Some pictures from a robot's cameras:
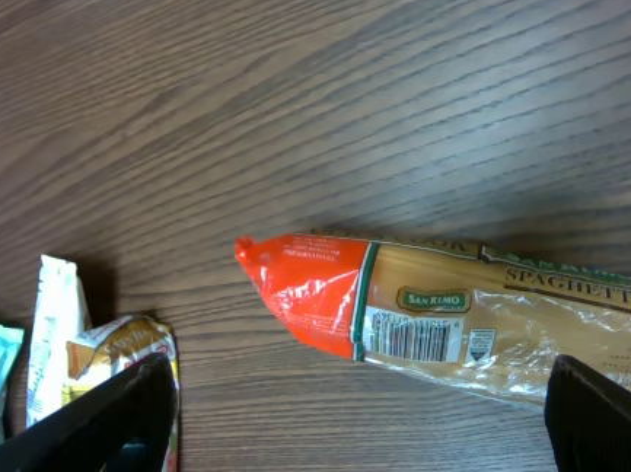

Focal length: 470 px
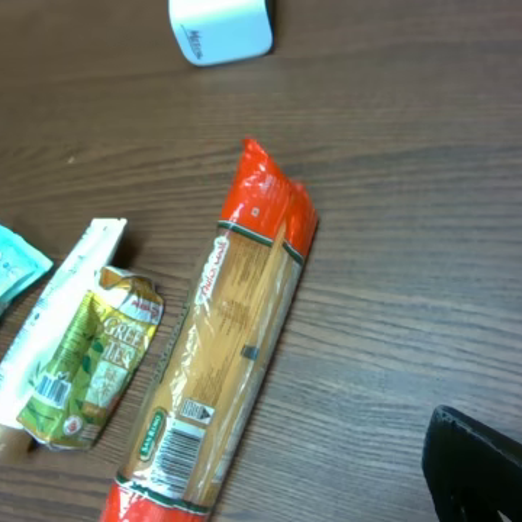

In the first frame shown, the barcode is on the right.
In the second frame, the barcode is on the left.
